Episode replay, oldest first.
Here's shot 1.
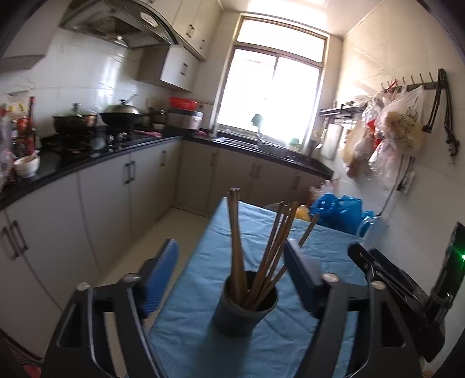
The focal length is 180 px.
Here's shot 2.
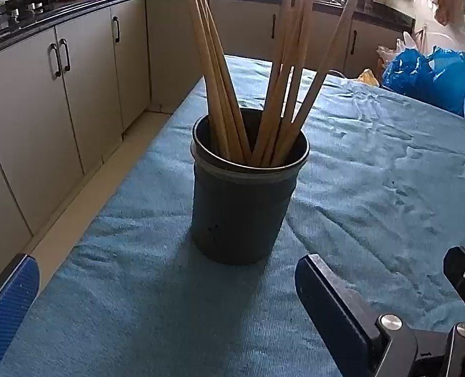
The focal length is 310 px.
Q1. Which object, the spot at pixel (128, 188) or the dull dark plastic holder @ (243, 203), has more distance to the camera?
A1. spot at pixel (128, 188)

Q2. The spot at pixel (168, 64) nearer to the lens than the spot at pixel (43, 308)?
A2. No.

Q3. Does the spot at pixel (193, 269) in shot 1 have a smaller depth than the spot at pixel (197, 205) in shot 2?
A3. No.

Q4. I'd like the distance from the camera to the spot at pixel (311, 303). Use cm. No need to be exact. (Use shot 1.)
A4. 7

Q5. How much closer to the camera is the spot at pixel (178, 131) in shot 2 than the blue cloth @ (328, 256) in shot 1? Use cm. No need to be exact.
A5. 12

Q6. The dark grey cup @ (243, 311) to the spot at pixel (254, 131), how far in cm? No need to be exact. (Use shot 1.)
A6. 207

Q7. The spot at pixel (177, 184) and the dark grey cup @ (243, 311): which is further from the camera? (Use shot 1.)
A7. spot at pixel (177, 184)

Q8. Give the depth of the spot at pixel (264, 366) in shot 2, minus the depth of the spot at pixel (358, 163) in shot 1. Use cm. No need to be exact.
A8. -80

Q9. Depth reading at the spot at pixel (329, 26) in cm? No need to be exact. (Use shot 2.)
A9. 132

